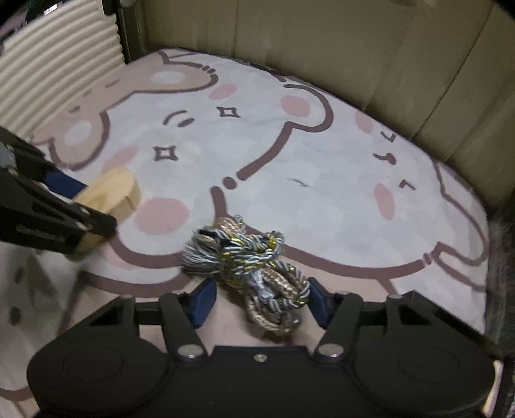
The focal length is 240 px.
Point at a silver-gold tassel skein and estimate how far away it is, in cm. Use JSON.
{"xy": [274, 288], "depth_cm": 13.1}
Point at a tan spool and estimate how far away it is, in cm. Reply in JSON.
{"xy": [115, 195], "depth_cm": 17.6}
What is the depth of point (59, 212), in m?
0.099
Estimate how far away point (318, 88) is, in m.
0.332
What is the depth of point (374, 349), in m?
0.053
